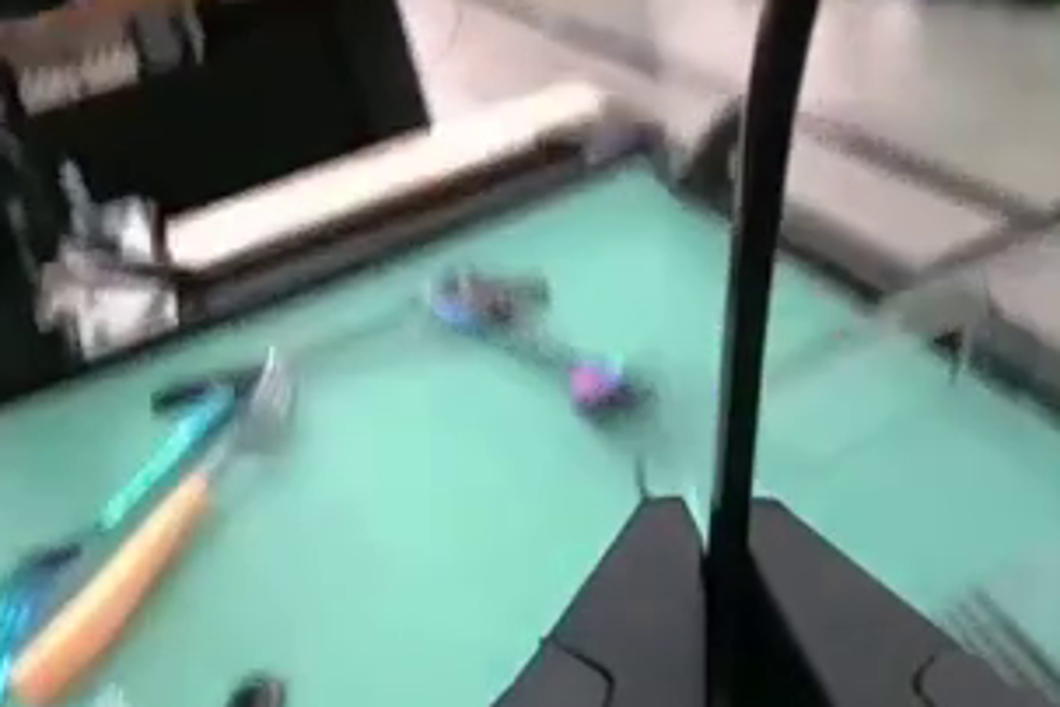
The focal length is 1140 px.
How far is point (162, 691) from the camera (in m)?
0.400
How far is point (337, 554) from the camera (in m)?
0.443
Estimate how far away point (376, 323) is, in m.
0.592
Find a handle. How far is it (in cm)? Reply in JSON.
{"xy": [64, 649], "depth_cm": 41.3}
